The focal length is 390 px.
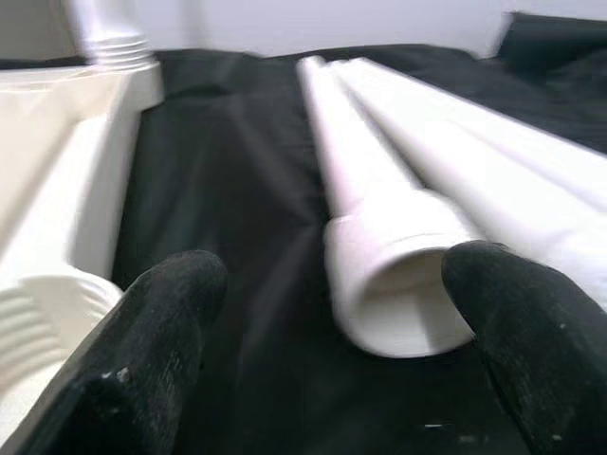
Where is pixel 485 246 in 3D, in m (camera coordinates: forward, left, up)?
(0.090, -0.042, -0.006)

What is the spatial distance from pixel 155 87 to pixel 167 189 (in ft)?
0.595

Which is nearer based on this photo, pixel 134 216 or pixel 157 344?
pixel 157 344

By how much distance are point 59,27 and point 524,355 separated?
0.627m

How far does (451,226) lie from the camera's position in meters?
0.111

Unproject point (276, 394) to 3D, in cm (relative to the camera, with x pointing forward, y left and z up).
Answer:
(12.3, 0.9, -5.6)

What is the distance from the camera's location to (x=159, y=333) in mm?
64

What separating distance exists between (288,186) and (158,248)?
8.8cm

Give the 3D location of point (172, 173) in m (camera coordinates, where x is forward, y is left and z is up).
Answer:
(0.265, 0.091, 0.034)

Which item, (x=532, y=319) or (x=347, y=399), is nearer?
(x=532, y=319)

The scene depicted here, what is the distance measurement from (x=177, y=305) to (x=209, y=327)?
17mm

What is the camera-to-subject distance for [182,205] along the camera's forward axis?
9.11 inches

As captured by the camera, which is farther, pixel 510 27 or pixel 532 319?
pixel 510 27

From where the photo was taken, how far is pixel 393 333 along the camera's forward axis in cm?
11.6

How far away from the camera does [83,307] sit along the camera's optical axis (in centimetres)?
12.0

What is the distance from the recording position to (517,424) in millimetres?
69

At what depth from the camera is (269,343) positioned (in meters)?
0.140

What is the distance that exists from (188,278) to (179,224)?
144mm

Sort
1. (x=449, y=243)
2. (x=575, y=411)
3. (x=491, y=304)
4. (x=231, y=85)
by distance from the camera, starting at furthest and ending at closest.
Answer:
(x=231, y=85) > (x=449, y=243) > (x=491, y=304) > (x=575, y=411)

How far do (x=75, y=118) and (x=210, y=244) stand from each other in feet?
0.634

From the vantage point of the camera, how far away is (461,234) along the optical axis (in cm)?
11.1

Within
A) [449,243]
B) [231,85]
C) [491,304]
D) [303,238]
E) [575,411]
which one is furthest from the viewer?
[231,85]

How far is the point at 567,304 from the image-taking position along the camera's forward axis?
2.51 inches
